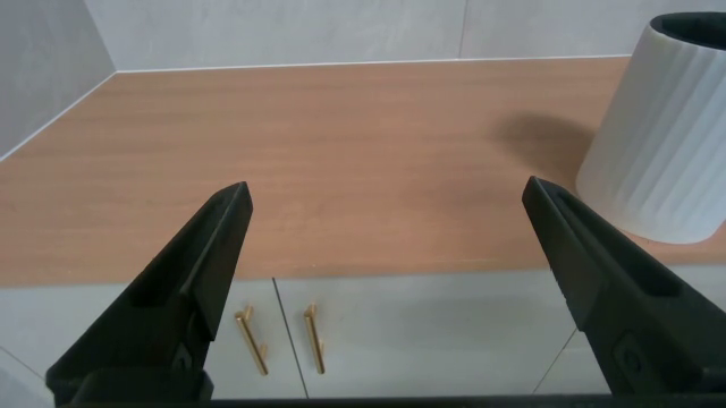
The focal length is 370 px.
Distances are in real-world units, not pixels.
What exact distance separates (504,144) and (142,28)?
782 mm

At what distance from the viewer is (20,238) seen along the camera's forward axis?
1.381 ft

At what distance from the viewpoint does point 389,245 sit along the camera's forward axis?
40.4 centimetres

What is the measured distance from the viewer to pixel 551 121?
632 millimetres

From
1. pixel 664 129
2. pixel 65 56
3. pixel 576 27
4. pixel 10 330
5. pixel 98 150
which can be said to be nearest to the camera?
pixel 664 129

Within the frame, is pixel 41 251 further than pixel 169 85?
No

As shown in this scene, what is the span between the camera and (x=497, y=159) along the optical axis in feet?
1.767

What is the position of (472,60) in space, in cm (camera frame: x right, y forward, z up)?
(26.2, 88.1, 35.5)

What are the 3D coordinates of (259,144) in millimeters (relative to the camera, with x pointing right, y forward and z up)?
(-161, 577, 101)

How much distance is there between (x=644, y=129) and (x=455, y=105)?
357 mm

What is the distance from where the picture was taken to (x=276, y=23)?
797 mm

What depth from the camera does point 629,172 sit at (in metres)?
0.395

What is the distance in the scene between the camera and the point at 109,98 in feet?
2.397

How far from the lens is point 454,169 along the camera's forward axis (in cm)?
51.8

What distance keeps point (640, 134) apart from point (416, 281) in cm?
27.7

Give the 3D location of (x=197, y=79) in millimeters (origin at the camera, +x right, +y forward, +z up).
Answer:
(-358, 800, 282)

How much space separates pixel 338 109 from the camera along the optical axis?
2.217 ft

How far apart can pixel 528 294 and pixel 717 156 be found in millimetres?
229

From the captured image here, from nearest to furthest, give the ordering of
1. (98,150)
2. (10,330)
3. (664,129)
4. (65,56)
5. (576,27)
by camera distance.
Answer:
1. (664,129)
2. (10,330)
3. (98,150)
4. (65,56)
5. (576,27)

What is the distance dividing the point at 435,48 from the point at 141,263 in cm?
75.2

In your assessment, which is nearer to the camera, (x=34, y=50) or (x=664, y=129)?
(x=664, y=129)

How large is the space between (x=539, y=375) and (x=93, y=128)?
87.4 centimetres

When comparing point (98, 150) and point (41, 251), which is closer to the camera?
point (41, 251)
